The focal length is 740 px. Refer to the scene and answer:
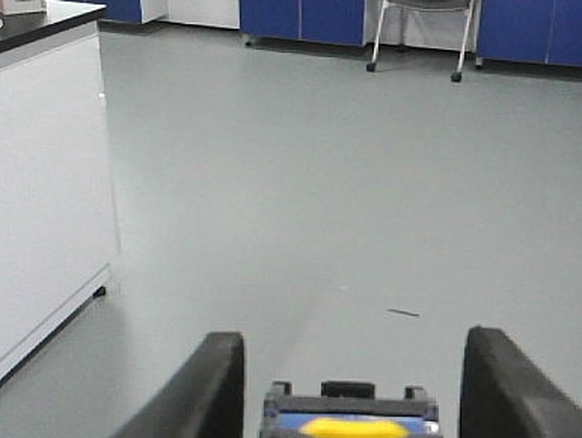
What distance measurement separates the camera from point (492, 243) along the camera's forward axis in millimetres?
2337

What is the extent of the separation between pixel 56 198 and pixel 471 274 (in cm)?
116.2

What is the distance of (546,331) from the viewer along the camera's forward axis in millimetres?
1916

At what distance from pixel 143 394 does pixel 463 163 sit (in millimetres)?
1694

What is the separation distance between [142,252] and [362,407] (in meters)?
2.24

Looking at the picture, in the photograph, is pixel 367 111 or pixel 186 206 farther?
pixel 367 111

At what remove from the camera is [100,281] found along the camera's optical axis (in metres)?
2.06

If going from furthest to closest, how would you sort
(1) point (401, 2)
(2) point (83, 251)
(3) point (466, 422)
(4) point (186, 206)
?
(1) point (401, 2) → (4) point (186, 206) → (2) point (83, 251) → (3) point (466, 422)

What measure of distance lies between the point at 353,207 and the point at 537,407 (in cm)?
248.9

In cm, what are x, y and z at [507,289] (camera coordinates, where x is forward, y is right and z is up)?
(210.2, 61.9, -20.2)

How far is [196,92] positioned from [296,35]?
977mm

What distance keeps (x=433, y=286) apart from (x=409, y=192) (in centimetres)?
64.0

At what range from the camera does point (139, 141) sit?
10.309ft

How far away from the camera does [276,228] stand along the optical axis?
95.93 inches

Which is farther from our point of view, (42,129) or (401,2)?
(401,2)

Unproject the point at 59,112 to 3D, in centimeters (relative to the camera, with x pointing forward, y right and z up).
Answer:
(176.1, -52.8, 24.5)

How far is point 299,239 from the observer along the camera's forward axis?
2.37 metres

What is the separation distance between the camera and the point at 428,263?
7.329ft

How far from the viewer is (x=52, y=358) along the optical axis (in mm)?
1853

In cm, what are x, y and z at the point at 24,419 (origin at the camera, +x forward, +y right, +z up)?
(166.8, -56.4, -42.6)

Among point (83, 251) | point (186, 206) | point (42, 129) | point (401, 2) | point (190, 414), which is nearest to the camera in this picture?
point (190, 414)

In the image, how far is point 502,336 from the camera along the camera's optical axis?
0.11 metres

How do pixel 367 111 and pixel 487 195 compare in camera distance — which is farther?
pixel 367 111
